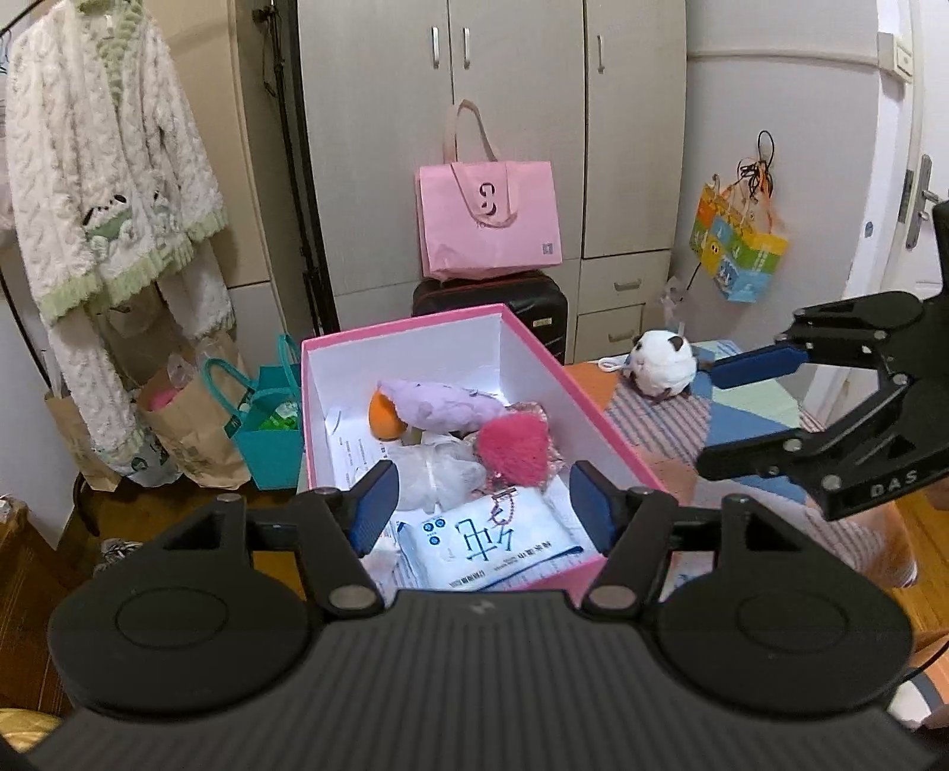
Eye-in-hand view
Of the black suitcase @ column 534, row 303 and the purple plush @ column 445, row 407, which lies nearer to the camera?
The purple plush, by the look of it.
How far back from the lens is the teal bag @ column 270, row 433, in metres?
0.885 m, roughly.
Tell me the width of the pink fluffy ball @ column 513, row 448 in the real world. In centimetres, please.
Best guess: 6.1 cm.
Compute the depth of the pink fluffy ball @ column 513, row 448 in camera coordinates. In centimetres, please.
34.5 cm from the camera.
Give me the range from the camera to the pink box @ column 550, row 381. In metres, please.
Close to 0.375 m.
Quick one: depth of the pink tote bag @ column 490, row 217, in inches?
Roughly 38.3 in from the viewpoint.
